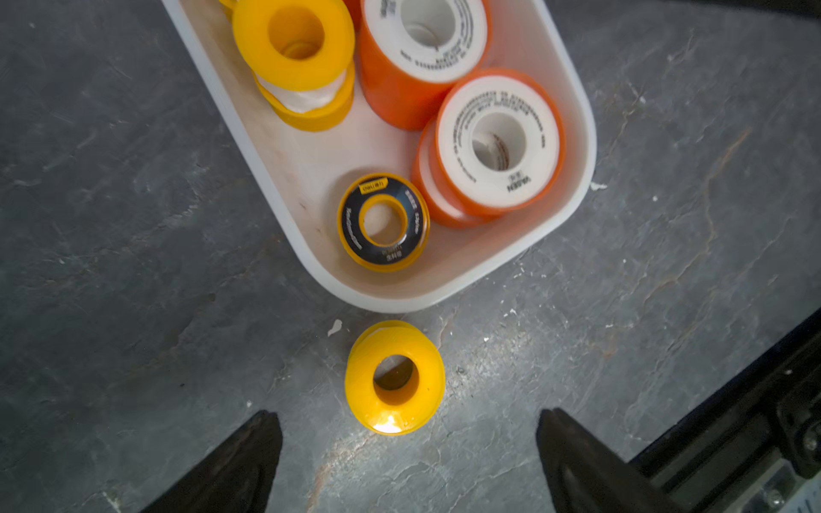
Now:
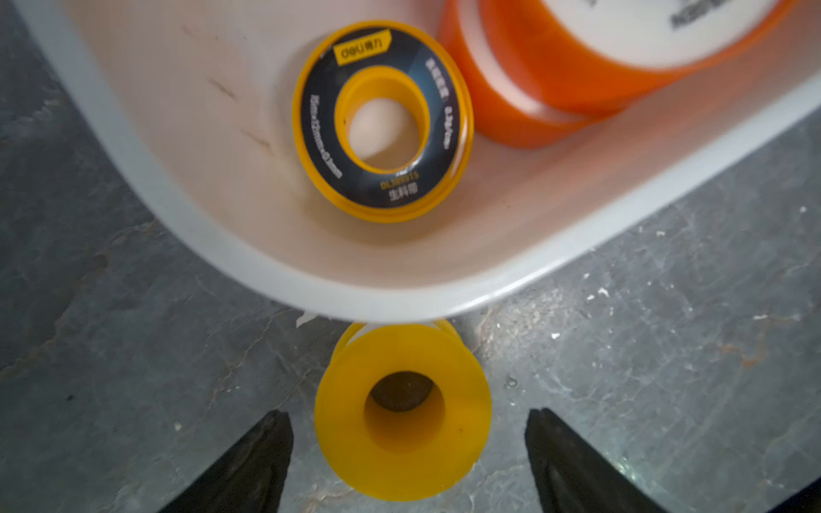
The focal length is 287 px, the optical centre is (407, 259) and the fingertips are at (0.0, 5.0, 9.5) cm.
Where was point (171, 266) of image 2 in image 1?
[254, 299]
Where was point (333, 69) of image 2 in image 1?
[358, 196]
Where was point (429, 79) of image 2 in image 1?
[407, 200]
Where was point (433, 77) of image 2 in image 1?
[409, 199]
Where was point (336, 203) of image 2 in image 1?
[358, 261]
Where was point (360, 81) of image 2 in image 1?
[372, 201]
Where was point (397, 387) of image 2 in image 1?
[390, 374]
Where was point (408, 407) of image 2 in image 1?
[396, 387]
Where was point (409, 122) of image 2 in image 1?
[396, 218]
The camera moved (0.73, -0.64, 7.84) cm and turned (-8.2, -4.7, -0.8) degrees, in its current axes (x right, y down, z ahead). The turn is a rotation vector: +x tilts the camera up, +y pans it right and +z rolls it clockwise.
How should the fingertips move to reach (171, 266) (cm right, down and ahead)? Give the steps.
In image 1: (254, 299)
Lens distortion: small
With the camera's turn undone = (254, 299) rotated by (8.2, 4.7, 0.8) degrees = (284, 255)
Disparity in x = 284 - 171 = 113 px
Pixels from centre = 284 - 407 = -123 px
Depth = (focal length * move right - pixels from centre * move ahead) / disparity = (287 * 0.73 - (-123) * 7.84) / 113 = (209.51 - (-964.32)) / 113 = 1173.83 / 113 = 10.4 cm
Right of the camera = (x - centre x) * depth / focal length = (171 - 407) * 10.4 / 287 = -8.6 cm
Down from the camera = (y - centre y) * depth / focal length = (266 - 259) * 10.4 / 287 = 0.3 cm
Offset = (right, down, depth) - fingertips = (-8.6, 0.3, 10.4) - (0.0, 5.0, 9.5) = (-8.6, -4.7, 0.9) cm
Between the fingers? no
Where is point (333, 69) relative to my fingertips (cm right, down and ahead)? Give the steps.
In image 1: (358, 196)
Lens distortion: small
With the camera's turn undone = (358, 196) rotated by (8.2, 4.7, 0.8) degrees = (382, 152)
Disparity in y = 152 - 69 = 83 px
Pixels from centre = 152 - 259 = -107 px
Depth = (focal length * move down - pixels from centre * move ahead) / disparity = (287 * (-0.64) - (-107) * 7.84) / 83 = (-183.68 - (-838.88)) / 83 = 655.2 / 83 = 7.9 cm
Right of the camera ≈ -2.0 cm
Down from the camera ≈ -4.9 cm
Offset = (right, down, depth) - fingertips = (-2.0, -4.9, 7.9) - (0.0, 5.0, 9.5) = (-2.0, -9.9, -1.6) cm
Between the fingers? no
